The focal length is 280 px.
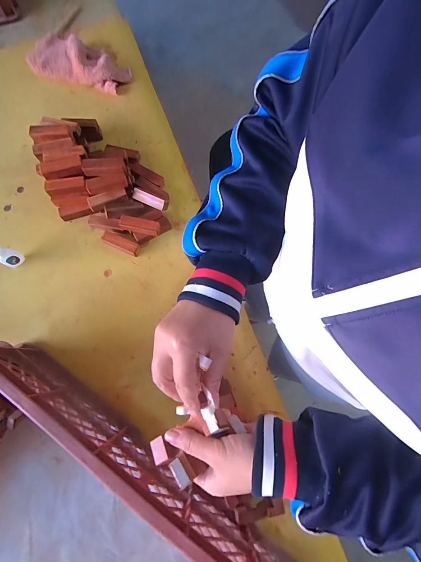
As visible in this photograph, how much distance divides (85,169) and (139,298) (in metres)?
0.267

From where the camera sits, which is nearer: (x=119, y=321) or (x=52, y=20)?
(x=119, y=321)

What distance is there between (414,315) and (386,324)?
17mm

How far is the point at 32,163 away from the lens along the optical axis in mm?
634

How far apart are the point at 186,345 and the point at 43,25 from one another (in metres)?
1.019

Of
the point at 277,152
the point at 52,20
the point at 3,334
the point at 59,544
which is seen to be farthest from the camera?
the point at 52,20

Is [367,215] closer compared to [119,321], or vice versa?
[367,215]

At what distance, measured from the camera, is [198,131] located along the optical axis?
1854 millimetres

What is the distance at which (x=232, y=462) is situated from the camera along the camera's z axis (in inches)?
9.78

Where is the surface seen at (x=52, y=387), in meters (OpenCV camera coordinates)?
(-0.241, 0.162, 0.431)

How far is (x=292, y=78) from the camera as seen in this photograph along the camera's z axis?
26.6cm

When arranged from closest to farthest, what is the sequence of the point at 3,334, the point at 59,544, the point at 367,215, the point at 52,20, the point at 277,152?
1. the point at 367,215
2. the point at 277,152
3. the point at 59,544
4. the point at 3,334
5. the point at 52,20

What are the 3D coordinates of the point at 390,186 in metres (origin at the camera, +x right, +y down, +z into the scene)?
(0.110, -0.058, 0.173)

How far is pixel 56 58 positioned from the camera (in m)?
0.687

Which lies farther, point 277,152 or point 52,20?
point 52,20

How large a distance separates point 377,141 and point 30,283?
60.9 centimetres

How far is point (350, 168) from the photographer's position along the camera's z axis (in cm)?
18.5

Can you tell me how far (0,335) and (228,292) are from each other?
1.608ft

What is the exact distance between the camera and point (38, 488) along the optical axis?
0.457 meters

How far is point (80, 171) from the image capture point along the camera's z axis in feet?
1.798

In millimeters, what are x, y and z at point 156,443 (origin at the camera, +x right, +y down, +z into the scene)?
(-54, 162, 283)

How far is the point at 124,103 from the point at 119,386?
0.631 metres

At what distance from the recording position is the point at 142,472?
39.5 cm
